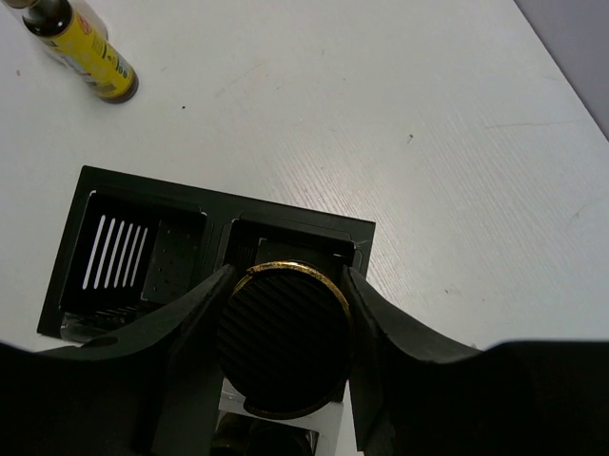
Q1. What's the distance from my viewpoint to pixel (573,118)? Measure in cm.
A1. 36 centimetres

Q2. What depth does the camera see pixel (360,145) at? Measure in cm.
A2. 37 centimetres

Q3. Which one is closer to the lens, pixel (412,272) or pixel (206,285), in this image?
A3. pixel (206,285)

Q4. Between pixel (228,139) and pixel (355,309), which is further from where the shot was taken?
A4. pixel (228,139)

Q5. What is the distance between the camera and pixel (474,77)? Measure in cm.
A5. 37 centimetres

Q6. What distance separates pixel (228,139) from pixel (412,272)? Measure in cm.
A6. 22 centimetres

